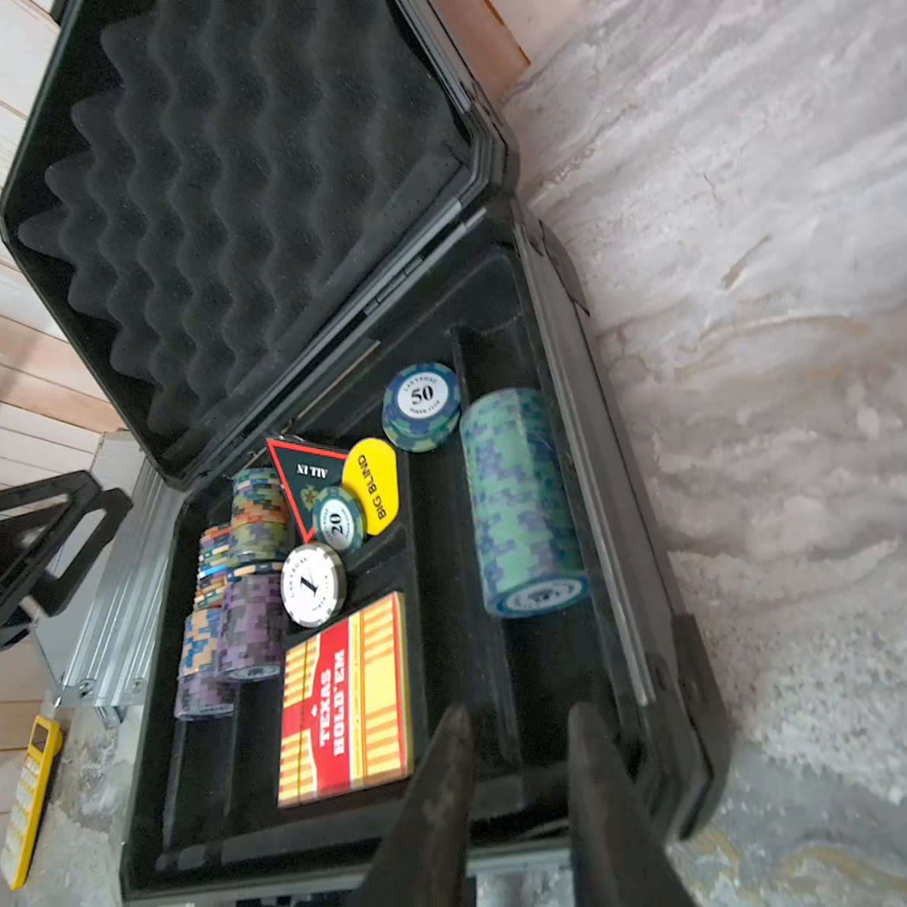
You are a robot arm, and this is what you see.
Work out where to send the fingers, relative to themselves, to reach the black case at 469,300. (Unit: meters) -> 0.028 left; 0.038 up; 0.183 forward
